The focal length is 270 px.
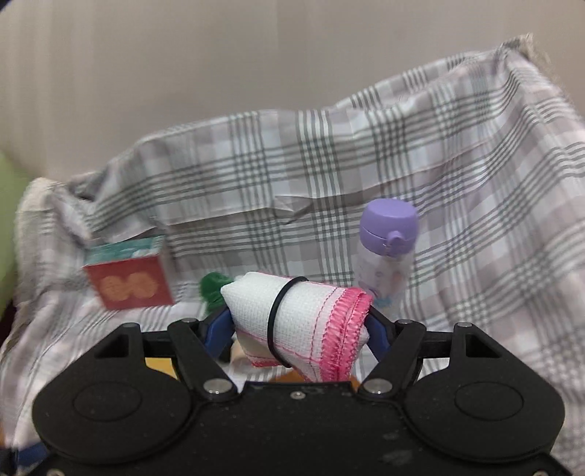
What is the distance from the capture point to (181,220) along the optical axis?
0.392 m

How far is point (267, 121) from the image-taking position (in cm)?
34.7

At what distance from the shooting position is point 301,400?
0.053 m

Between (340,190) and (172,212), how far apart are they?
0.254m

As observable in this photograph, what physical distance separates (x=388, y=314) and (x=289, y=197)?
0.198 meters

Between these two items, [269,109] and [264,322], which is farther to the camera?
[269,109]

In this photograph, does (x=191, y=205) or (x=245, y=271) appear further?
(x=245, y=271)

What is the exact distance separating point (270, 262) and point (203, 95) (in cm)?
28.6

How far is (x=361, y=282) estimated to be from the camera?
0.955ft

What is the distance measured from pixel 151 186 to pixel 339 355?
0.388 m

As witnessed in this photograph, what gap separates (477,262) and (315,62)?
36.2cm

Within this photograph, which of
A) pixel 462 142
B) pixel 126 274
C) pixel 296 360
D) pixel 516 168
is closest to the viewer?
pixel 296 360

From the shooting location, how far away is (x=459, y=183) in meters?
0.341

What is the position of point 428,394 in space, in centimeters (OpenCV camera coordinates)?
(2.9, 3.4, 5.0)

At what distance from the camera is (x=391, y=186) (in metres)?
0.342

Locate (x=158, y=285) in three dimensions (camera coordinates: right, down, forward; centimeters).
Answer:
(-21.7, 6.5, 37.3)

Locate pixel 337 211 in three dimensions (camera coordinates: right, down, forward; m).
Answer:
(0.050, -0.043, 0.369)

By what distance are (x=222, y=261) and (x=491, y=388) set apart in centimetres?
41.4

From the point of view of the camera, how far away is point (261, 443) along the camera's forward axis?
40mm

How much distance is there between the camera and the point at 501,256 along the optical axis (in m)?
0.259

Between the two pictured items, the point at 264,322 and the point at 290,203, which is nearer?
the point at 264,322

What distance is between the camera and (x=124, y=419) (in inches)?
1.50

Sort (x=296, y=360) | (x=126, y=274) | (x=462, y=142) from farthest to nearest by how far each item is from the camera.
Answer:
(x=126, y=274) > (x=462, y=142) > (x=296, y=360)
